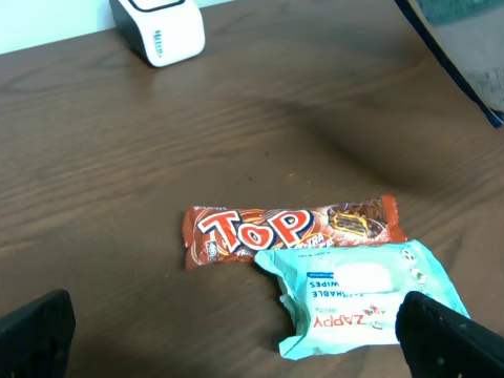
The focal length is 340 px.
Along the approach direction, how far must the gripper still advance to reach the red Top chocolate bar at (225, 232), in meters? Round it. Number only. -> 0.15
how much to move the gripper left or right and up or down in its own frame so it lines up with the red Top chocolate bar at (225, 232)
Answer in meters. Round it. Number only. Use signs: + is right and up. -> [-0.01, -0.07]
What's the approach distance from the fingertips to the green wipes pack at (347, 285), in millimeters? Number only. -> 92
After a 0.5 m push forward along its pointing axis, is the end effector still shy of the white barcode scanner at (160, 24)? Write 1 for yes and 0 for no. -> 0
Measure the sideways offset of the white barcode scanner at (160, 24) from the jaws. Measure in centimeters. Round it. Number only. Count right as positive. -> -9
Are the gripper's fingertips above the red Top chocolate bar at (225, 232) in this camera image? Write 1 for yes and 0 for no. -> 0
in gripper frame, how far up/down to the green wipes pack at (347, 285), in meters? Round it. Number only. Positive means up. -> -0.07
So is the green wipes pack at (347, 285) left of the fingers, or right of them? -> right
